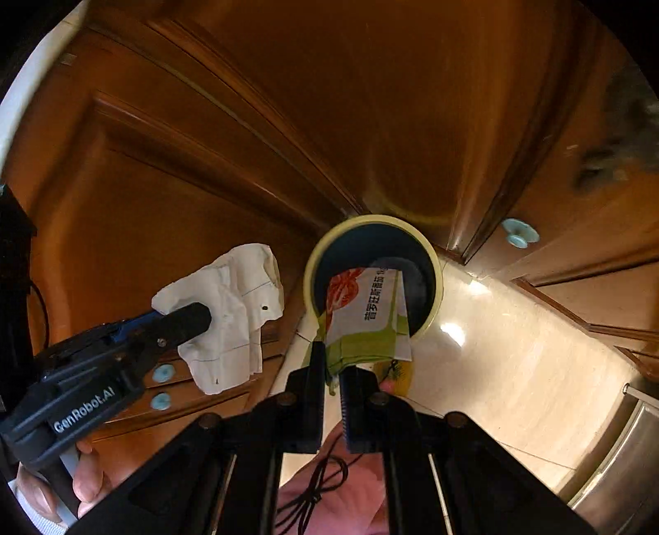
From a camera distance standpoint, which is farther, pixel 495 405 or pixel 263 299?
pixel 495 405

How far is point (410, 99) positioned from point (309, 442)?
6.43 inches

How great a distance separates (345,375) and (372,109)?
159 mm

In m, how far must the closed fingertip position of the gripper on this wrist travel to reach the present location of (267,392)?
0.711

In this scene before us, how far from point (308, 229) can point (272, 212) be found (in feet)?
0.444

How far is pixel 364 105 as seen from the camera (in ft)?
0.446

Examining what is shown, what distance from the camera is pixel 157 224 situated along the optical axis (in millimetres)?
244

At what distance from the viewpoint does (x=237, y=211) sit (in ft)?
1.179

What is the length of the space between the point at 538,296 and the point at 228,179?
578 mm

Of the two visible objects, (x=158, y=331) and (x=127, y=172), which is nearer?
(x=158, y=331)

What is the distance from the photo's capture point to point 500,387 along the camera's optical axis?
50.2 centimetres

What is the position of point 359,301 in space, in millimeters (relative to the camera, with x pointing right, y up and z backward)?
(15, -9, -129)

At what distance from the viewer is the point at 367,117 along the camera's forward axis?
0.151 metres

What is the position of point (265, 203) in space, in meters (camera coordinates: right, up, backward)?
(-0.109, 0.134, -0.403)

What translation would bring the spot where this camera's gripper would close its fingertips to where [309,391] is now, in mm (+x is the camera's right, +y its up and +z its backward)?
(-9, -3, 43)

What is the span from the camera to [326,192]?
0.518 meters

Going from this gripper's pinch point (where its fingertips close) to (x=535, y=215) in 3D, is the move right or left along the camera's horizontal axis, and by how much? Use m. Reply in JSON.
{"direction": "right", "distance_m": 0.151}

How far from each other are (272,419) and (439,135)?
17.2 centimetres

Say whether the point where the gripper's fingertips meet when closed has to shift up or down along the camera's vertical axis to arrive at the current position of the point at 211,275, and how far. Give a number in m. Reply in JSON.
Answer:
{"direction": "up", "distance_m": 0.042}

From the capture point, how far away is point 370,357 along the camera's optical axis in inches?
4.29

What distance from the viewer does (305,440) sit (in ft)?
0.209

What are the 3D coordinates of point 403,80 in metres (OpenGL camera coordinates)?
(0.037, 0.103, -0.094)

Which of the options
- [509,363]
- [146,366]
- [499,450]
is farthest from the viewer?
[509,363]

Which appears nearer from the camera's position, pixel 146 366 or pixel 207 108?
pixel 146 366

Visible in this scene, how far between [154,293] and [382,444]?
32.7cm

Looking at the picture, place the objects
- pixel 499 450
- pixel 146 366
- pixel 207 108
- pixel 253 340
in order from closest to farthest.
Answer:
pixel 499 450 < pixel 146 366 < pixel 253 340 < pixel 207 108

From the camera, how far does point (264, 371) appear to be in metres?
0.664
